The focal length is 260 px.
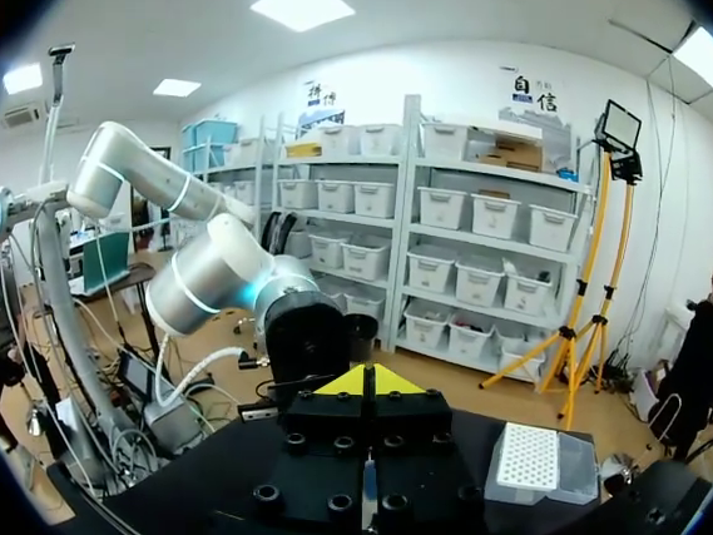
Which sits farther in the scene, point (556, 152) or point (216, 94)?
point (216, 94)

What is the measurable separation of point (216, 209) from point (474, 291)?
1392mm

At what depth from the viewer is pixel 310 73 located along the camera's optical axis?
7.516ft

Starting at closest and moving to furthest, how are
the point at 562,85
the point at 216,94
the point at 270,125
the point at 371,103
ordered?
the point at 562,85
the point at 371,103
the point at 270,125
the point at 216,94

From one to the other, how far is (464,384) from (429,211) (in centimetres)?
116.5

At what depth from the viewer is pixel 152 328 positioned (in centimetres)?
112.5

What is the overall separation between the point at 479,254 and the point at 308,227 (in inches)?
57.77

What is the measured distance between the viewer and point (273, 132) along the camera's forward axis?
2302 millimetres

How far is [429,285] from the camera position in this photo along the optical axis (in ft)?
5.39

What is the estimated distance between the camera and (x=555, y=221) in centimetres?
113.3

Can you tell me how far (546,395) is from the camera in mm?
1321

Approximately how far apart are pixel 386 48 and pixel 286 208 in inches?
70.50

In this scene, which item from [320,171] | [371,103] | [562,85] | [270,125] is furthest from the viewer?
[270,125]

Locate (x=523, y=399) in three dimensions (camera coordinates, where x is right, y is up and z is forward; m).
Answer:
(1.096, -0.877, 1.339)

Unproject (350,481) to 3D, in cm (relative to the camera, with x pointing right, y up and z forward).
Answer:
(-0.3, -5.8, 5.4)

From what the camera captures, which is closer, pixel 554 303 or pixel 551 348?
pixel 551 348

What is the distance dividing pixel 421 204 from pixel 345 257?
0.63 m

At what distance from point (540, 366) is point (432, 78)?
7.761 feet

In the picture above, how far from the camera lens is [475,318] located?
174.9 cm

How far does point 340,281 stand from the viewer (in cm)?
227.4

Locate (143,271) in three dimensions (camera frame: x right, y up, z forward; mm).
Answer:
(-1175, -15, 1104)

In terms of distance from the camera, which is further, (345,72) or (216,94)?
(216,94)

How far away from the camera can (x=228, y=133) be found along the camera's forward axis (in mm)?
2909
